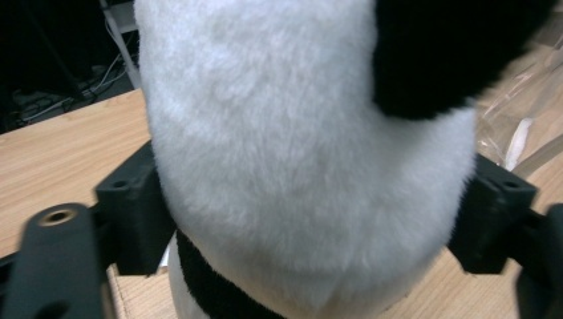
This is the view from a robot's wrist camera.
How far is point (x=70, y=82) from where the picture was taken? Measure in cm. Round it. Digits only. Answer: 139
closest to cam between point (x=50, y=15) and point (x=557, y=104)? Answer: point (x=557, y=104)
Tell me which of point (x=457, y=302) and point (x=32, y=80) sits nearer to the lens. Answer: point (x=457, y=302)
Estimate the distance from the camera to point (x=101, y=20). Measure in cm. Round it. Digits only. Answer: 165
Judging from the image, how far is point (x=132, y=19) from point (x=50, y=15)? Measure in cm. Round it. Digits only. Answer: 38
Looking at this photo, what's the depth of point (x=132, y=19)? Measure in cm. Round it. Digits only. Answer: 163
What's the distance between point (x=70, y=82) and point (x=457, y=302)? Measure in cm. Round it. Digits only. Answer: 172
